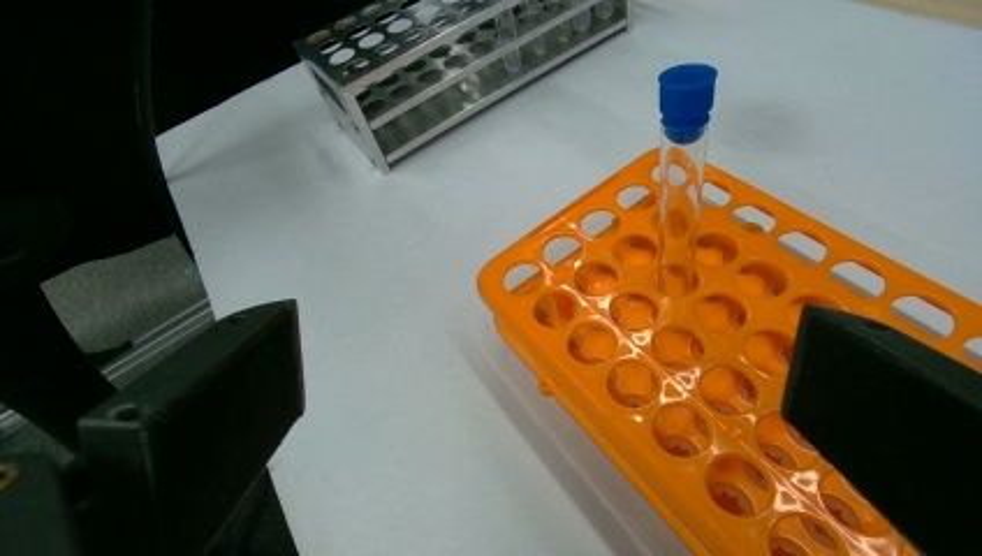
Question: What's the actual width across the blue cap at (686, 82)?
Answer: 1.4 cm

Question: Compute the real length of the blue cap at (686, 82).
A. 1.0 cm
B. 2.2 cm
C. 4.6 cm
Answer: B. 2.2 cm

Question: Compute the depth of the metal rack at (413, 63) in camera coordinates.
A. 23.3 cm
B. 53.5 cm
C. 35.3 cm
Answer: C. 35.3 cm

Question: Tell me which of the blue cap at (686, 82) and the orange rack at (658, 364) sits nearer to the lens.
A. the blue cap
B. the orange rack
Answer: A. the blue cap

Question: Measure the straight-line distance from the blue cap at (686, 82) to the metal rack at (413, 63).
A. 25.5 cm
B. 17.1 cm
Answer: A. 25.5 cm

